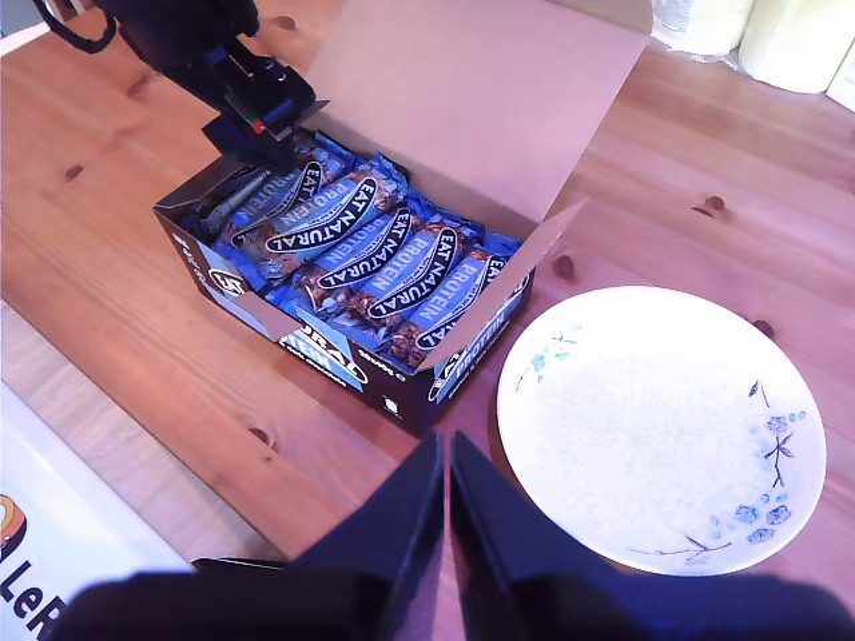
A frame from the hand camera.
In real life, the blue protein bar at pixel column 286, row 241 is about 12.4cm long.
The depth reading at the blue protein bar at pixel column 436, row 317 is 39.2cm.
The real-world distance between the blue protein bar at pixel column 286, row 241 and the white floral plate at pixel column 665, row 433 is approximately 28.4cm.
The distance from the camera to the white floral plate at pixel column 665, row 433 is 39.5cm.
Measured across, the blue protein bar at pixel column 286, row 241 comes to 3.8cm.
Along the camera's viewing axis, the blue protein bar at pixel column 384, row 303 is 40.3cm out.
